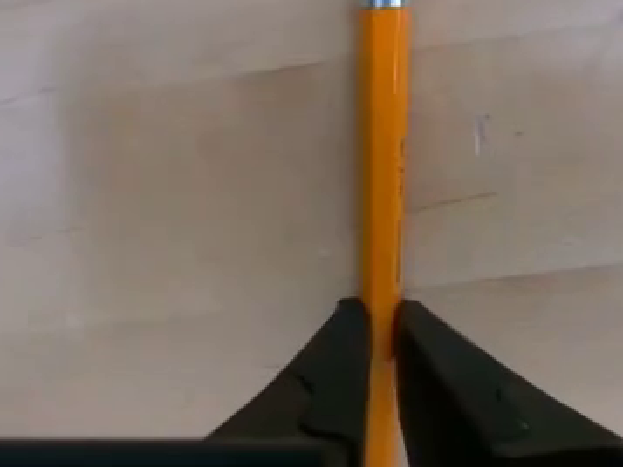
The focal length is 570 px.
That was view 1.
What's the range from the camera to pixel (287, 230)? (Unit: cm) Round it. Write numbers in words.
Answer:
Eleven centimetres.
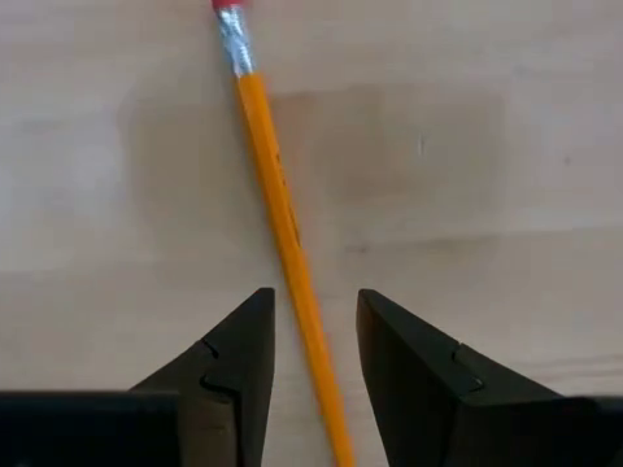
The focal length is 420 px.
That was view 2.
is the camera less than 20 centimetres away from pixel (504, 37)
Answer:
Yes.
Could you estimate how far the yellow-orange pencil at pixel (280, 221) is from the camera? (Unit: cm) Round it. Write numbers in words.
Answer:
Twelve centimetres.
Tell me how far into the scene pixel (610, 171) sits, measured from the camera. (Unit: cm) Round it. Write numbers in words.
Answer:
Twelve centimetres.
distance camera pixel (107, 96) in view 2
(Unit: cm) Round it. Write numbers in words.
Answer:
Eleven centimetres.
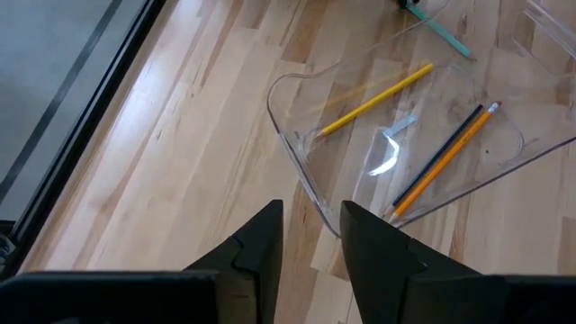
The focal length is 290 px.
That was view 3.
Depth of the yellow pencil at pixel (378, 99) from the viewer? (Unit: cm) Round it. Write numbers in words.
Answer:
Thirty-seven centimetres.
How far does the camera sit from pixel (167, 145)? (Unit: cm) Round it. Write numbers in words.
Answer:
Forty centimetres.
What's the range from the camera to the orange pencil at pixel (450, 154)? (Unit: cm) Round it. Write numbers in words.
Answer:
Thirty-three centimetres.
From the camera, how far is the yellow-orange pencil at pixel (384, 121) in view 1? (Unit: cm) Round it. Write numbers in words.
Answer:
Nine centimetres.
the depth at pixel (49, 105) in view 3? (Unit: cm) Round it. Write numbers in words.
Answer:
One hundred seventy centimetres.
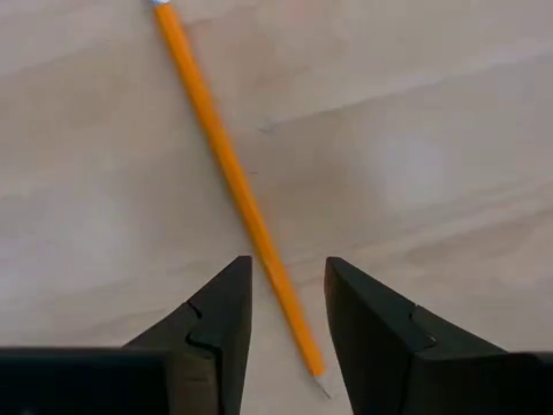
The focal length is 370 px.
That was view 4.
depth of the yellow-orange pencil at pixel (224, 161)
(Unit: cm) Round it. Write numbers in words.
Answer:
Fifteen centimetres.
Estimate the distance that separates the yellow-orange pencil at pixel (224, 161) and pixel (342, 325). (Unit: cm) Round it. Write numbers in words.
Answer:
Eight centimetres.
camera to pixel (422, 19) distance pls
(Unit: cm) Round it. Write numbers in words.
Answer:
Fifteen centimetres.
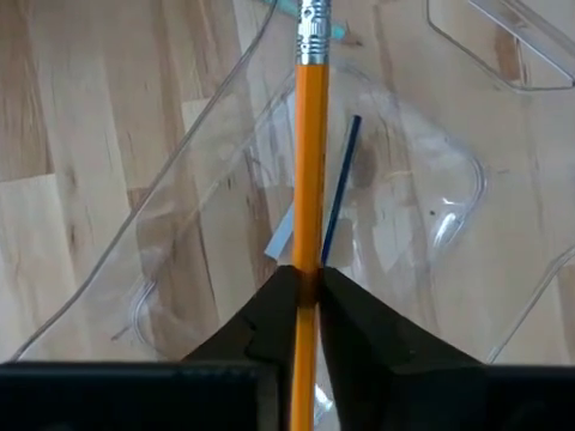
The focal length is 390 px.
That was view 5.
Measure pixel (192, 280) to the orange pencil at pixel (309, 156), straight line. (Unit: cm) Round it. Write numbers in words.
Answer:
Eighteen centimetres.
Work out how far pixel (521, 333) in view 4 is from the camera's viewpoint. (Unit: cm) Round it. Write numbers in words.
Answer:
Seventeen centimetres.
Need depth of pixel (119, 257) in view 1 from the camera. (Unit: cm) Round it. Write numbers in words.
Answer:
Eleven centimetres.
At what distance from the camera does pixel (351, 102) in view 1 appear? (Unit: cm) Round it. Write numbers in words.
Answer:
Ten centimetres.
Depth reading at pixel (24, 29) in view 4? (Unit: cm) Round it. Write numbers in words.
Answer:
Fourteen centimetres.
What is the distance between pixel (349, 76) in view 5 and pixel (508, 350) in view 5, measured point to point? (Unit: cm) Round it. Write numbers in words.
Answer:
Twenty-one centimetres.
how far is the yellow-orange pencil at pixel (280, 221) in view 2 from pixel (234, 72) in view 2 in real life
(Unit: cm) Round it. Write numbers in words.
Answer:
Four centimetres.
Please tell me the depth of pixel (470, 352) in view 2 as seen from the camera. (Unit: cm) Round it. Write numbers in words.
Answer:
Seven centimetres.
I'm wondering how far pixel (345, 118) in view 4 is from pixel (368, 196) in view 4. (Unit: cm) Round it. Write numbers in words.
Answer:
Three centimetres.
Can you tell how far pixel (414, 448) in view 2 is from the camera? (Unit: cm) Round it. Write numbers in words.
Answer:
Seven centimetres.
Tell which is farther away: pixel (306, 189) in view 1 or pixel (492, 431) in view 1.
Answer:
Pixel (306, 189) in view 1.
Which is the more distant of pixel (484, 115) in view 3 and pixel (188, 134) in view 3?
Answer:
Pixel (188, 134) in view 3.
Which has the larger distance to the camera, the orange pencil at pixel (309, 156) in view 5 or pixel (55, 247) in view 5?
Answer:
Pixel (55, 247) in view 5.
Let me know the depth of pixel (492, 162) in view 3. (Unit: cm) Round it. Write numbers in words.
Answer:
Thirty-two centimetres.
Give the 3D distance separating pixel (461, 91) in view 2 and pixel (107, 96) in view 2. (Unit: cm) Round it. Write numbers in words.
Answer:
Nine centimetres.
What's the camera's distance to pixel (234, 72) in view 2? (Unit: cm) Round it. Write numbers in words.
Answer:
Eleven centimetres.
